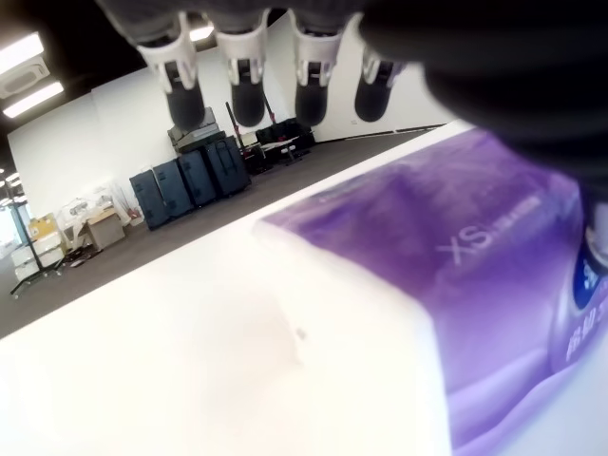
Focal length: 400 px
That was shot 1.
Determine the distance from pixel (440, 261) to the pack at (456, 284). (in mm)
6 millimetres
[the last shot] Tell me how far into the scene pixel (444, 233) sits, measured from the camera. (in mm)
77 millimetres
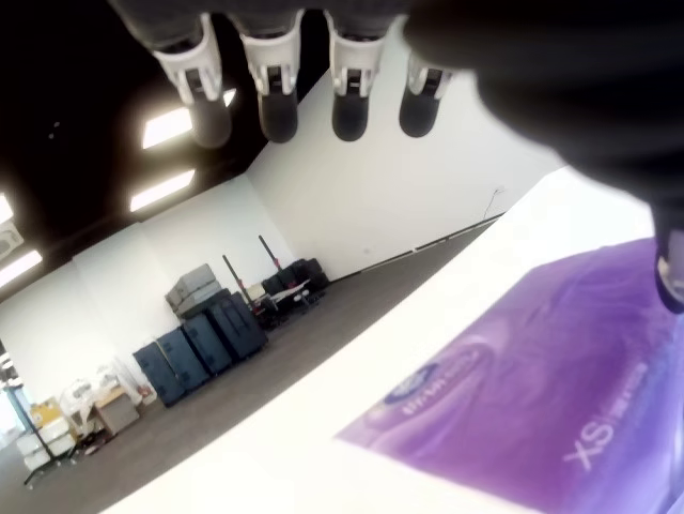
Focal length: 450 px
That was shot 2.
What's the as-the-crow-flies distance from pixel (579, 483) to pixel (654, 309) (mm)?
55 millimetres
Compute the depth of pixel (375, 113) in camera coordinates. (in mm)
4368 millimetres
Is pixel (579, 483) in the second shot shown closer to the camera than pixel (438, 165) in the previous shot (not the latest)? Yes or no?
yes
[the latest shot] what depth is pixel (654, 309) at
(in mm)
88 millimetres
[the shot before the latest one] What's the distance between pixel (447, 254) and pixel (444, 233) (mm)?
9 millimetres
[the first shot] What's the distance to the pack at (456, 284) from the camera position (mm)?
64 millimetres
